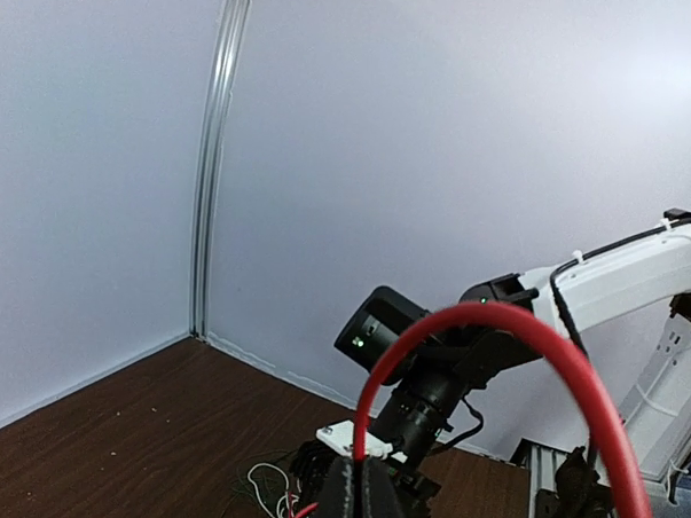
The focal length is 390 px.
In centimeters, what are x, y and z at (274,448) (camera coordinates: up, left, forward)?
(-27.3, 10.4, 50.6)

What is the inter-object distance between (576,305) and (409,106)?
0.412 m

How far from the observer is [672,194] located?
1.383 feet

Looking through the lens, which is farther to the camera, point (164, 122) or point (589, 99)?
point (164, 122)

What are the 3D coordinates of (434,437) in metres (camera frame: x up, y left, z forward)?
(-0.153, -0.077, 0.302)

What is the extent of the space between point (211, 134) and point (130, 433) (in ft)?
1.828

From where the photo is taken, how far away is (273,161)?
26.72 inches

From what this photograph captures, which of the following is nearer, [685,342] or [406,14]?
[685,342]

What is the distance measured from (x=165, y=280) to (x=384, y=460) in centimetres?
59.4

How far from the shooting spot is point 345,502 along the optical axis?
2.68 inches

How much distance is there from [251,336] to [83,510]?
19.40 inches

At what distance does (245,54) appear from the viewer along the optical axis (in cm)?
66.7

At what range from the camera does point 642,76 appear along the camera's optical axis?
1.338 ft

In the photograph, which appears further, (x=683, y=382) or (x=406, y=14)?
(x=406, y=14)

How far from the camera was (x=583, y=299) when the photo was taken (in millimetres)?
270

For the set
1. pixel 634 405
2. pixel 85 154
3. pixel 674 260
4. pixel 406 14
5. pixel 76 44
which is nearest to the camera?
pixel 674 260

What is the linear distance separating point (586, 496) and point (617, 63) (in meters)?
0.575

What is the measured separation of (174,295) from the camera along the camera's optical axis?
744 millimetres

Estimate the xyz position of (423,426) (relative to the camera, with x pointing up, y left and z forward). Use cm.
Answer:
(-14.0, -6.5, 29.7)

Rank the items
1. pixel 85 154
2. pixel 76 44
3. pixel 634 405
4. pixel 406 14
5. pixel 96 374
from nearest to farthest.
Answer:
1. pixel 634 405
2. pixel 76 44
3. pixel 85 154
4. pixel 406 14
5. pixel 96 374

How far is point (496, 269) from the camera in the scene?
21.88 inches

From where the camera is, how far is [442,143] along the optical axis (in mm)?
556

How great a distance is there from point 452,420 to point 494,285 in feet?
1.281
